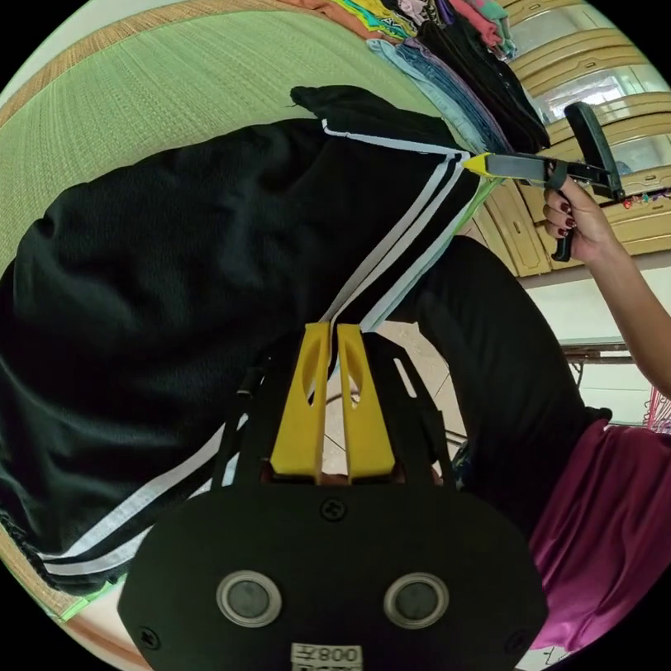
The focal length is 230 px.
Please report the distance between the lens and the spot at (418, 502). Answer in a sentence.
Answer:
From the viewpoint of this photo, the spot at (418, 502) is 4.8 cm away.
How far from the camera would you say the spot at (185, 435) is? Answer in a sentence.
Answer:
Looking through the camera, the spot at (185, 435) is about 17.0 cm away.
What distance separates the spot at (418, 502) from the spot at (175, 251)? Answer in a sentence.
Answer:
A straight line from the spot at (418, 502) to the spot at (175, 251) would be 23.7 cm long.
From where this photo was taken, how far away is the spot at (267, 285)? Tell me briefly.
Answer:
The depth of the spot at (267, 285) is 21.1 cm.
